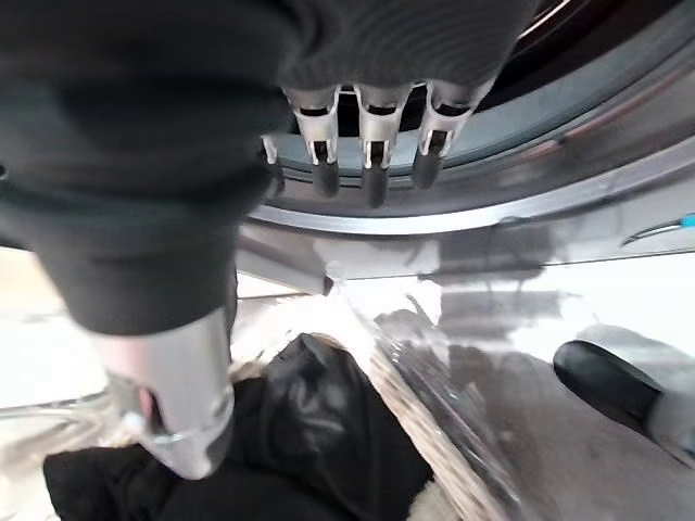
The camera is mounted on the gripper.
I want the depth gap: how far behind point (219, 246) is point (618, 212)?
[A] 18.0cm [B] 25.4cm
A
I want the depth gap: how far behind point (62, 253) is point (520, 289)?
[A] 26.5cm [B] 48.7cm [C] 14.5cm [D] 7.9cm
B
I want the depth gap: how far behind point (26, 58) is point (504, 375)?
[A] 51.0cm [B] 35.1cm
A
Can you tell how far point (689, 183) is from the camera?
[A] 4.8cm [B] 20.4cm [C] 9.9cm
B
